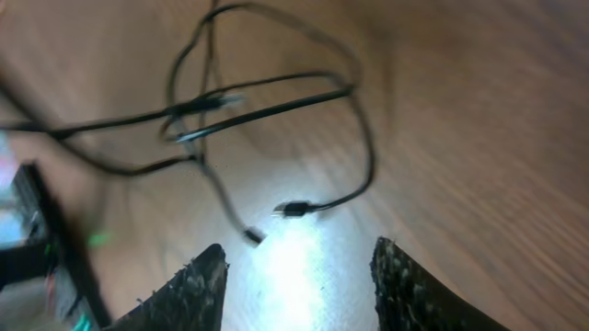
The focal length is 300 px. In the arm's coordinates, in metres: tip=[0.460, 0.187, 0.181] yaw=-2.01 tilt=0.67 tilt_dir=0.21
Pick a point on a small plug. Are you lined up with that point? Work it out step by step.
Small plug: at (295, 208)
Spot straight below the gripper: (385, 220)
Error right in the image ≈ -0.089 m
Error up in the image ≈ 0.008 m
Image right, in the arm's axes = (cos(yaw), sin(yaw)) = (cos(-2.01), sin(-2.01)) = (-0.425, -0.905)
Image up, in the arm's axes = (-sin(yaw), cos(yaw)) = (0.905, -0.425)
Move = error right * image right + error up * image up = -0.089 * (-0.425, -0.905) + 0.008 * (0.905, -0.425) = (0.045, 0.077) m
Target = tip + move = (0.460, 0.187) + (0.045, 0.077) = (0.505, 0.264) m
Distance to move = sqrt(0.045^2 + 0.077^2) = 0.089 m
Lined up (within 0.02 m)? 0.089 >= 0.02, so no
